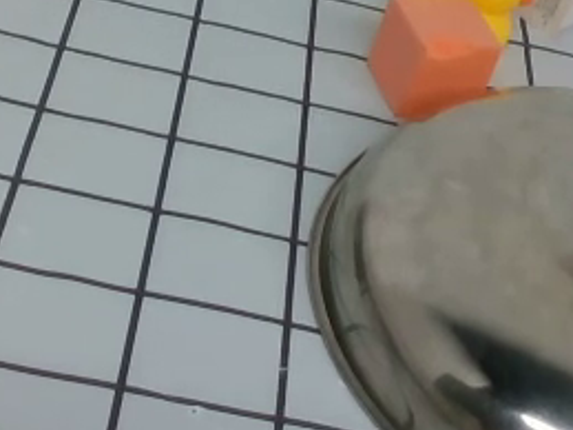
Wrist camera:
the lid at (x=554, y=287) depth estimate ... 15 in
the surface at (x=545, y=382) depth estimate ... 15 in
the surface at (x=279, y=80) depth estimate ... 20 in
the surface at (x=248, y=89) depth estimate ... 20 in
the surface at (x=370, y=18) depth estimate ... 22 in
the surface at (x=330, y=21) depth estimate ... 22 in
